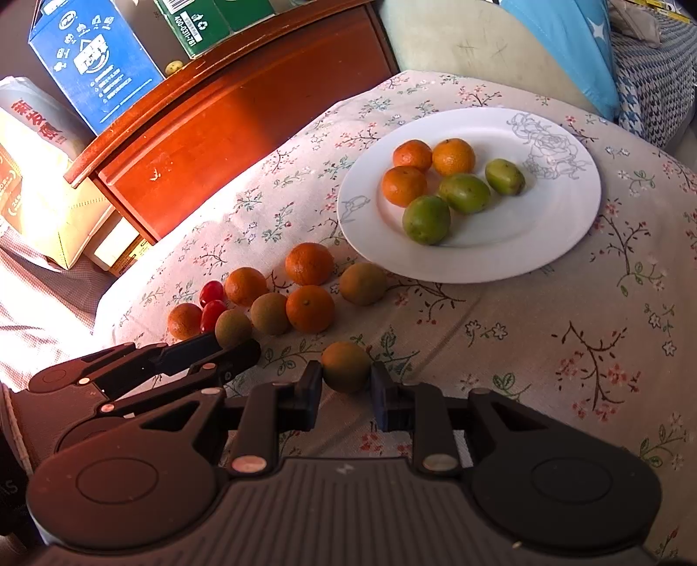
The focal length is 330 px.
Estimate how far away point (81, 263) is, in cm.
44.3
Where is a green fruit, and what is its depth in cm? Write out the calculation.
Pixel: (427, 217)
Edge pixels: (403, 213), (449, 225)
Size in the image = √((449 − 403)² + (225 − 213)²) = 48 px
Real size ≈ 2.9 cm
Depth = focal length × real size / size in the image = 330 × 2.9 / 48 = 19.9 cm
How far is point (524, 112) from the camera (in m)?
0.226
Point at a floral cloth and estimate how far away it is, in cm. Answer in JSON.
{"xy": [589, 338], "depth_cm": 13.3}
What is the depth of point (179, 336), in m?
0.238
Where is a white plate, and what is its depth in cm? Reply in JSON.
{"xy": [526, 230], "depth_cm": 17.5}
